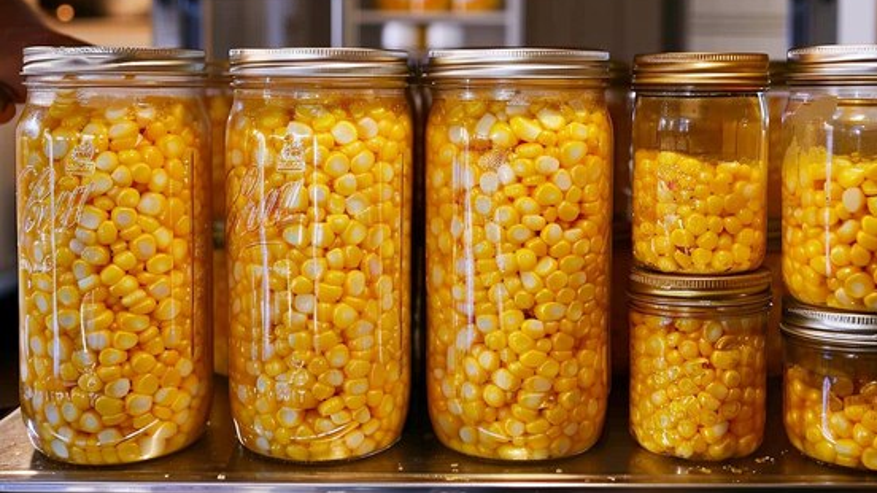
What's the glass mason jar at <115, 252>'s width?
It's about 8.8 cm across.
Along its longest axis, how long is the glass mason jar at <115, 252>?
My estimate is 19.4 cm.
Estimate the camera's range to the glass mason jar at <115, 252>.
Close to 67.4 cm.
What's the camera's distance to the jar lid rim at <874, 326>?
The jar lid rim at <874, 326> sits about 67.6 cm away.
